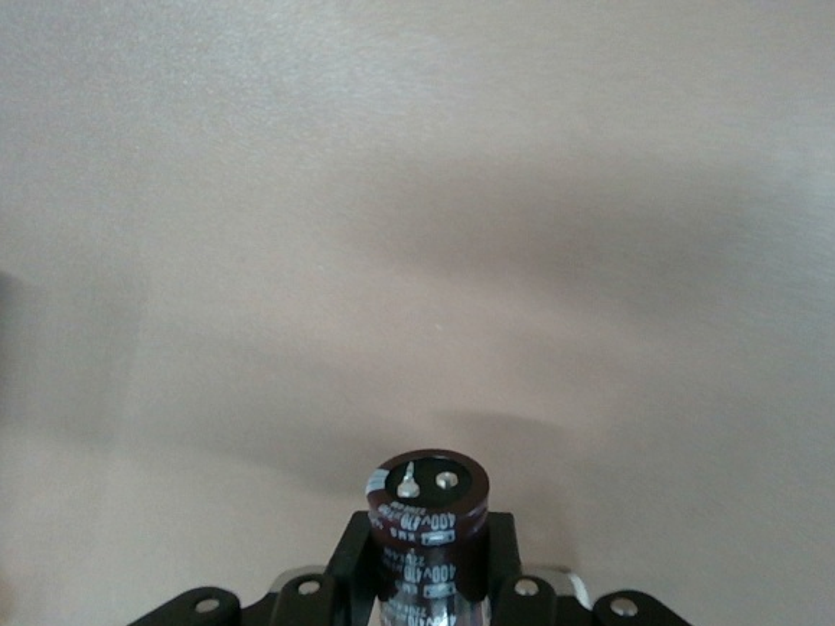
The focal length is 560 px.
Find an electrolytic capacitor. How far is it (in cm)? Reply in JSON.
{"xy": [429, 511], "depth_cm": 13.2}
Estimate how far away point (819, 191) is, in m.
0.161
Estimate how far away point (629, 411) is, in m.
0.189
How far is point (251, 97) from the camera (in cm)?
16.0
